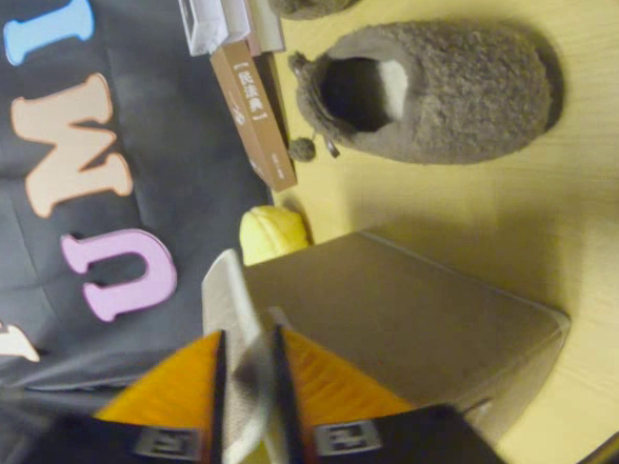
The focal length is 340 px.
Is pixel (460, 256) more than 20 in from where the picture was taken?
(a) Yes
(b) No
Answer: b
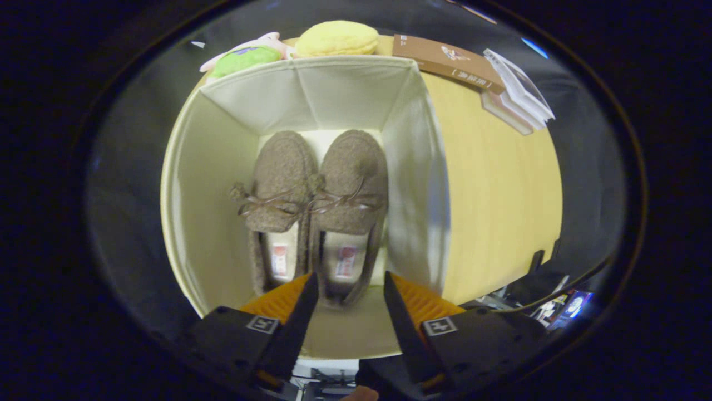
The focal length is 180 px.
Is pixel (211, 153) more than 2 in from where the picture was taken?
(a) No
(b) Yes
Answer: b
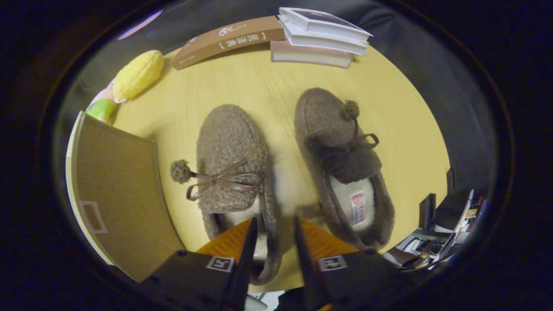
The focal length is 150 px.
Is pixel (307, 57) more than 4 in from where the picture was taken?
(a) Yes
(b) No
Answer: a
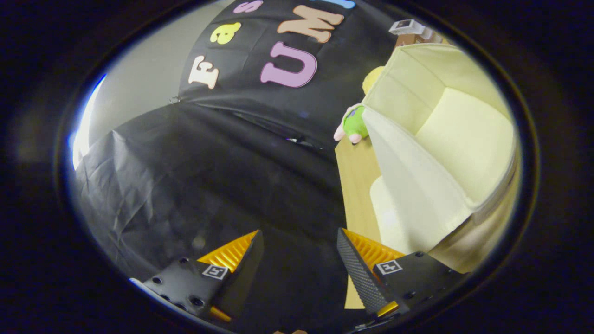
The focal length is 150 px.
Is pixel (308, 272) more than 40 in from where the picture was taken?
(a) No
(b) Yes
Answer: a
